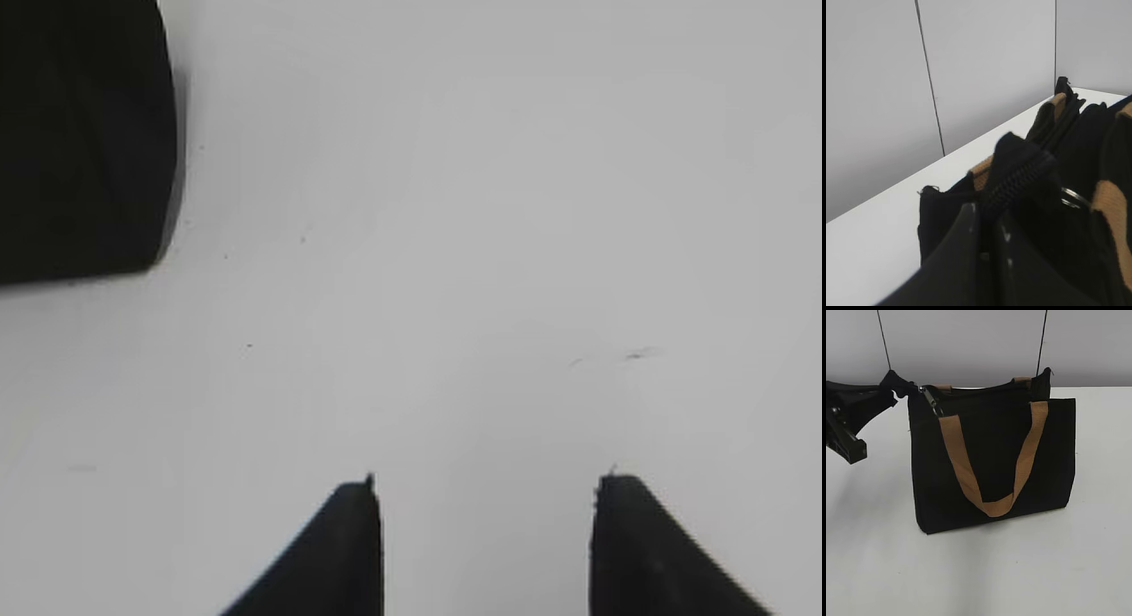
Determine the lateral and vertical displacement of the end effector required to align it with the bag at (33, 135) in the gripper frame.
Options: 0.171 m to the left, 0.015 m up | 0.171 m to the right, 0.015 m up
0.171 m to the left, 0.015 m up
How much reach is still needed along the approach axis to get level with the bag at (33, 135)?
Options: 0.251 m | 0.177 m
0.251 m
